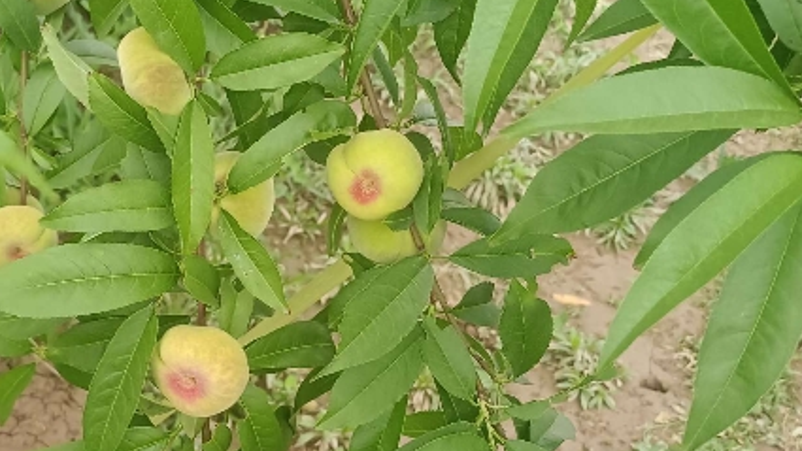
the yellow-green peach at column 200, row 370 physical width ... 4.7cm
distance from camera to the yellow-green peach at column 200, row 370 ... 73.9cm
